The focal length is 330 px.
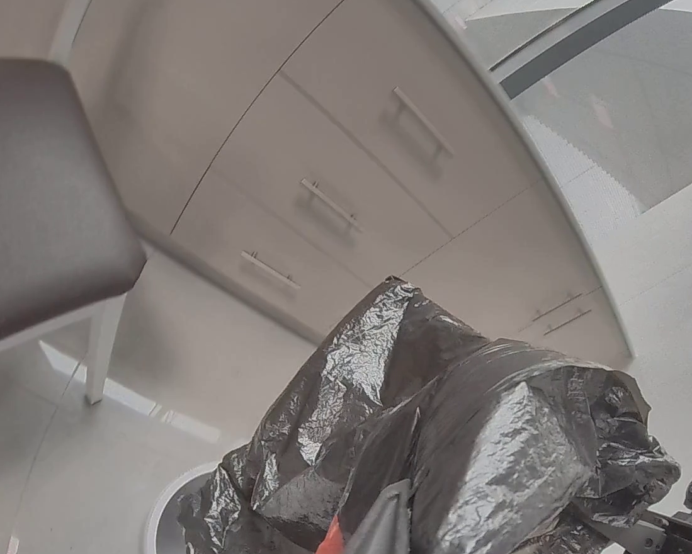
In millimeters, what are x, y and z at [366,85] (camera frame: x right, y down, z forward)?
(24, -306, 490)

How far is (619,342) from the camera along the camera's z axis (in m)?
0.78

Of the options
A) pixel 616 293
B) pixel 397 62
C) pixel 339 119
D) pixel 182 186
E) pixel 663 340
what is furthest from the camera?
pixel 616 293

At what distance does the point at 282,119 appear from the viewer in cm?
54.3

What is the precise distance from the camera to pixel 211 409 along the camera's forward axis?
68.2 cm

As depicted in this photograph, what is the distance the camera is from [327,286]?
77.9 centimetres

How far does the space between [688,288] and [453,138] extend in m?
1.04

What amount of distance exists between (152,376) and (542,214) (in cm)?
87.5

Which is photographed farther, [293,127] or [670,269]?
[670,269]

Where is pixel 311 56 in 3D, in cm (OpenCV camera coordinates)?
(-6.4, -34.4, 47.1)

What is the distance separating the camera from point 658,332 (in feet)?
2.54

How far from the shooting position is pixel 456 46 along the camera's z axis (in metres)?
0.43

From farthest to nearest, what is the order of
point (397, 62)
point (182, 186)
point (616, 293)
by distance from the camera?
point (616, 293), point (182, 186), point (397, 62)

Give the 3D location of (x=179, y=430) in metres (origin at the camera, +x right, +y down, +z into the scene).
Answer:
(-0.357, 0.304, 0.608)

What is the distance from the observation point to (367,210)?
638 mm

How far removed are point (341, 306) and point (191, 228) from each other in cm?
39.3

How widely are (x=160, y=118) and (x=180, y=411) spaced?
575mm

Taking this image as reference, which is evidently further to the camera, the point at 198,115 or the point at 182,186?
the point at 182,186

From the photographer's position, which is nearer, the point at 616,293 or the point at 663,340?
the point at 663,340

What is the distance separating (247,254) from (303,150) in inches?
10.76

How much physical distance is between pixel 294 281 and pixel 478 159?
478mm

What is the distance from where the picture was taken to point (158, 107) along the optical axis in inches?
21.28

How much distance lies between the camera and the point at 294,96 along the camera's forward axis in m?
0.52
